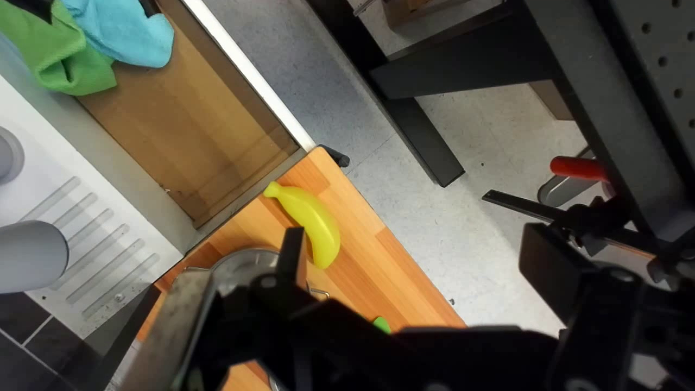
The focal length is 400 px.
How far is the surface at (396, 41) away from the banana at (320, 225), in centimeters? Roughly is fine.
I'd say 74 centimeters.
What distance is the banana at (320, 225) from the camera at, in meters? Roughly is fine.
Maybe 0.35 meters.
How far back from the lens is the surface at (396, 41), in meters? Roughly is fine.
Somewhere near 0.96 meters.
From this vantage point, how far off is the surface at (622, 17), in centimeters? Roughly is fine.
Estimated at 25 centimeters.
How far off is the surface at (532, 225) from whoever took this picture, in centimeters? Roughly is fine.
16 centimeters, roughly.
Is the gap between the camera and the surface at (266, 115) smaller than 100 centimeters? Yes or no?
yes
